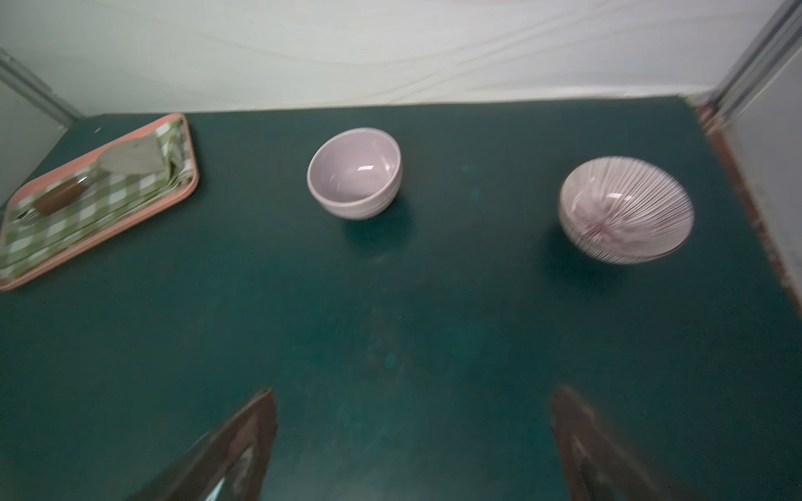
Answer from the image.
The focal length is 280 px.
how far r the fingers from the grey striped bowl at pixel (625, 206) 332 millimeters.
